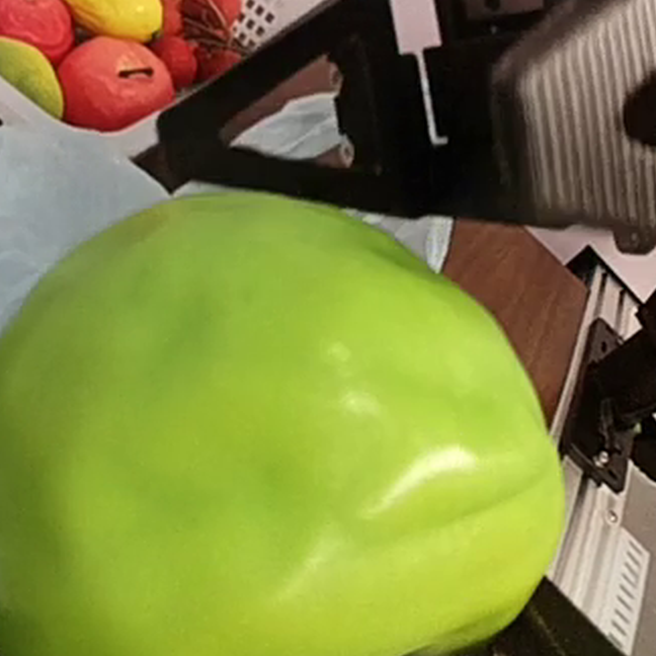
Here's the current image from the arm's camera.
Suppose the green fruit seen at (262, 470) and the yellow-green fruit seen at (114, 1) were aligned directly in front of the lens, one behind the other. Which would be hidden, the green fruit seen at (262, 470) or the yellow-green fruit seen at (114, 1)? The yellow-green fruit.
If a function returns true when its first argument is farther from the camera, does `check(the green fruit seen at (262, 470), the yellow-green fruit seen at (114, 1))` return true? No.
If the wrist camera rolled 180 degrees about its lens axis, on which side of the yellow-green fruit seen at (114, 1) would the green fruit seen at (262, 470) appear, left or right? Left.
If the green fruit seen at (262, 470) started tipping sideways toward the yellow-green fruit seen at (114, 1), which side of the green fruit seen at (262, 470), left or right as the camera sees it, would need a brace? Left.
